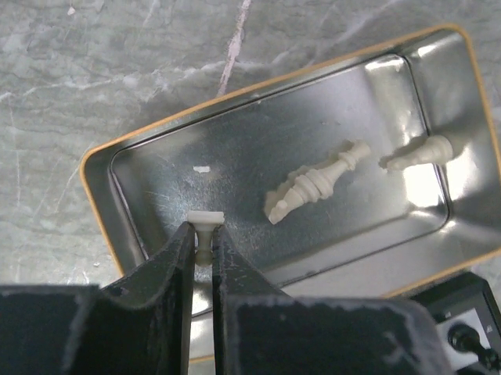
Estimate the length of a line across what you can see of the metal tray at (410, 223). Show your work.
Actual span ≈ 19.7 cm
Edges: (115, 258), (494, 133)
Span in pixels = √((494 - 115)² + (258 - 133)²) = 399 px
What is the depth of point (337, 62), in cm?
18.4
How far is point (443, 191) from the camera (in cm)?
20.9
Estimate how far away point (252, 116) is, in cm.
20.1
